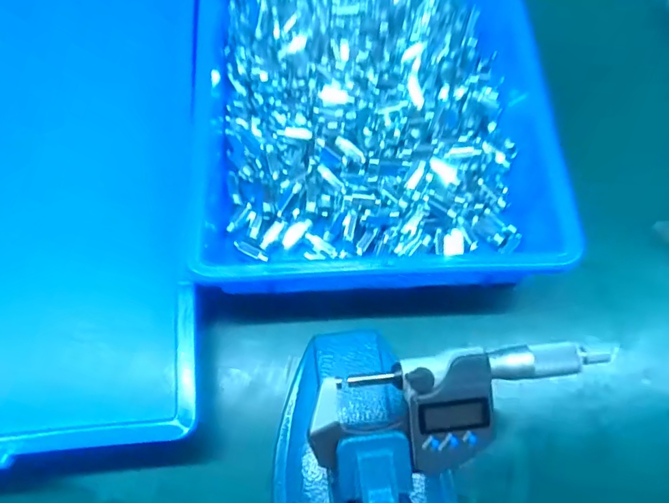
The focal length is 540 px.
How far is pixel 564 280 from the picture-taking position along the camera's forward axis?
0.41 m

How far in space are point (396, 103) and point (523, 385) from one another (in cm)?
22.1

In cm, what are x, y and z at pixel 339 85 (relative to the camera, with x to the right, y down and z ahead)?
(0.4, -12.5, 40.7)

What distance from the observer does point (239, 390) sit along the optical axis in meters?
0.35

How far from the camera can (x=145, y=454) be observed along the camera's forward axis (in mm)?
330

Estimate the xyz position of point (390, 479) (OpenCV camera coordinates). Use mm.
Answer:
(27, 110, 257)

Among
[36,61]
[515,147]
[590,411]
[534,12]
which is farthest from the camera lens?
[534,12]

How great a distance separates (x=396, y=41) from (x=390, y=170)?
0.11m

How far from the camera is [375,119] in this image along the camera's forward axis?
1.318ft

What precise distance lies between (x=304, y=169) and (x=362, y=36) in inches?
4.79

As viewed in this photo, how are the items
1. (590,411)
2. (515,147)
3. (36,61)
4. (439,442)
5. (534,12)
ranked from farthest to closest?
(534,12) → (36,61) → (515,147) → (590,411) → (439,442)

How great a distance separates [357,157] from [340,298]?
0.350 ft

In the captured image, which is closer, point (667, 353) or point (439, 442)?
point (439, 442)

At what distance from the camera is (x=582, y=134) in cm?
56.5

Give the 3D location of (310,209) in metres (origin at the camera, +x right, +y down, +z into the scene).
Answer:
(-0.017, -0.030, 0.385)

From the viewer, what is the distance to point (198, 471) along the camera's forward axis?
1.082ft

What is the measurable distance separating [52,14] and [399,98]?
31.6cm

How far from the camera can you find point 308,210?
0.38 metres

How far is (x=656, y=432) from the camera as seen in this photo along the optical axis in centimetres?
35.2

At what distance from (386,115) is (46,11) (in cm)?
31.5

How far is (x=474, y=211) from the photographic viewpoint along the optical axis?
0.40 m

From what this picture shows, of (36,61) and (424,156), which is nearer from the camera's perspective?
(424,156)
